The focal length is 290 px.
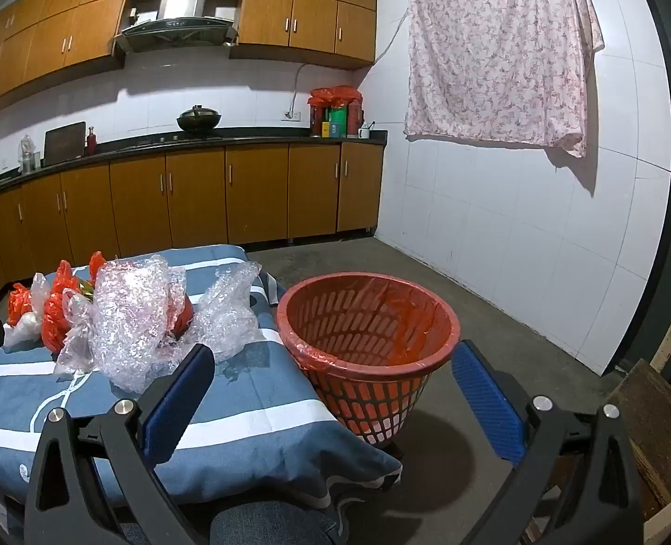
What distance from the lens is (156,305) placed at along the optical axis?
288mm

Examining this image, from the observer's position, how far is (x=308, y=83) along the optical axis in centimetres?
204.2

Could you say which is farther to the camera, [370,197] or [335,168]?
[370,197]

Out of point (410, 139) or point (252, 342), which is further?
point (410, 139)

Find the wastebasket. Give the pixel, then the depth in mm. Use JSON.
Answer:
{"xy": [372, 328], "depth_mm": 576}

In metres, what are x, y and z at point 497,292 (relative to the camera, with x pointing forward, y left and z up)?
(1.360, -0.871, -0.116)

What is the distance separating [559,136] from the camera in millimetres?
803

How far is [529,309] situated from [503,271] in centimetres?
24.6

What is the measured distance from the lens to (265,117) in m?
2.025

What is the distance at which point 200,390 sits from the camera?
0.089 m

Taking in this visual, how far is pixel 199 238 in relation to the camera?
1685 mm

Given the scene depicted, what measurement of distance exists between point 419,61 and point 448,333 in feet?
6.030

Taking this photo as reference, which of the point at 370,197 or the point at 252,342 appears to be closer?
the point at 252,342

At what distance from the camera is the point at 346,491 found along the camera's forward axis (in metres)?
0.339

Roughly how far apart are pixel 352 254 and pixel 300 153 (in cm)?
76.5

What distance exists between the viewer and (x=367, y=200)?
7.001 ft

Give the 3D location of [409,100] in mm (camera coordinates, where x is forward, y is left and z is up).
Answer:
(1618, -499, 1145)

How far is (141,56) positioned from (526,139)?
2.602 meters
